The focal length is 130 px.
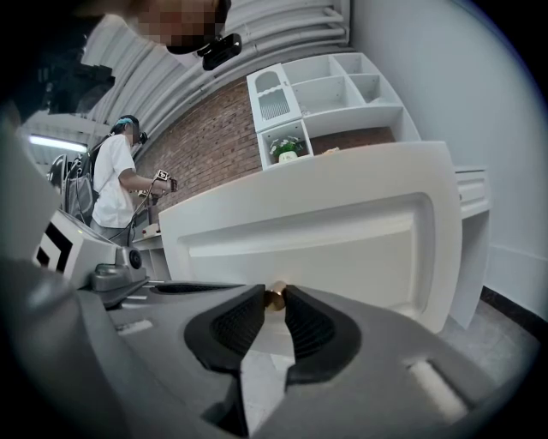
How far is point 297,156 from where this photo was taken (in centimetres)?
78.4

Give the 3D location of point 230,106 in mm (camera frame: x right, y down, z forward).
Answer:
(-491, -1282, 1142)

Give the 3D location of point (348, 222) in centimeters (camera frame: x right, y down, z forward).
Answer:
(6.3, 0.2, 10.1)

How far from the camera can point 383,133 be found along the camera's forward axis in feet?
2.481

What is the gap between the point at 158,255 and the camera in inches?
29.02

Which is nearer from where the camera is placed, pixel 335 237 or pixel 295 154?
pixel 335 237

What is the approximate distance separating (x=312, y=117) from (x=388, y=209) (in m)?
0.829

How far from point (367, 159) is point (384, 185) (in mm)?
26

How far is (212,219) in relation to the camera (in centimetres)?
12.8

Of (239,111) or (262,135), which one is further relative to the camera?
(239,111)

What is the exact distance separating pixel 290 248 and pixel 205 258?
0.327ft

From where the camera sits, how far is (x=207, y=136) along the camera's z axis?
1235 mm

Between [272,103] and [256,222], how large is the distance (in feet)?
3.156

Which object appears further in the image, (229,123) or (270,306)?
(229,123)

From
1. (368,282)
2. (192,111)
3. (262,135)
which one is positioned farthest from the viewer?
(192,111)

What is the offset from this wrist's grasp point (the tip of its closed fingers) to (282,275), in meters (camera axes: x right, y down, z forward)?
(0.014, -0.002, 0.007)

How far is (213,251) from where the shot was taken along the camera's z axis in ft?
0.439

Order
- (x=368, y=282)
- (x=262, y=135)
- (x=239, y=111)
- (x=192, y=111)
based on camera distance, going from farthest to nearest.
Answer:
1. (x=192, y=111)
2. (x=239, y=111)
3. (x=262, y=135)
4. (x=368, y=282)

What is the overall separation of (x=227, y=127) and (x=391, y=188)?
1558mm

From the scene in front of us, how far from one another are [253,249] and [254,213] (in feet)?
0.110

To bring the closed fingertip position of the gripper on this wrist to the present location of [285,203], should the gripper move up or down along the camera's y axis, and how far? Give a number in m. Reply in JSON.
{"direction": "up", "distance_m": 0.067}

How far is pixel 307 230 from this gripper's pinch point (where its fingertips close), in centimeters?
5.7

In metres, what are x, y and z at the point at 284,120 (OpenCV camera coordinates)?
(0.062, -0.600, 0.663)

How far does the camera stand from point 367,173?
0.092m

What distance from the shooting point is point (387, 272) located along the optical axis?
0.298 ft

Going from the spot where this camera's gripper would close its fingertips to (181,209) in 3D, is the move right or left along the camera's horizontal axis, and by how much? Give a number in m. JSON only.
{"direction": "left", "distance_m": 0.108}

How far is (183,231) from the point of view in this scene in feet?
0.464
